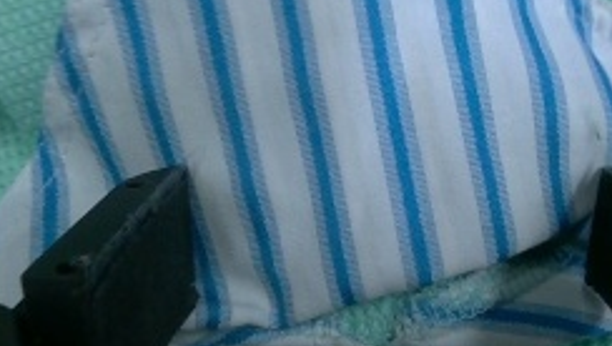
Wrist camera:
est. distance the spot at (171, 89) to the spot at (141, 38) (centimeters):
1.0
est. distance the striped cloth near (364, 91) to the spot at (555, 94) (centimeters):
3.3
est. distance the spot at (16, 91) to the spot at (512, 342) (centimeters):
10.0
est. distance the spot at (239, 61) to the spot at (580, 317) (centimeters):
7.5
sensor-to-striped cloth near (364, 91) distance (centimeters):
9.1
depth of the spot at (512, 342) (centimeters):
9.4
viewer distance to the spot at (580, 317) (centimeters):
9.3
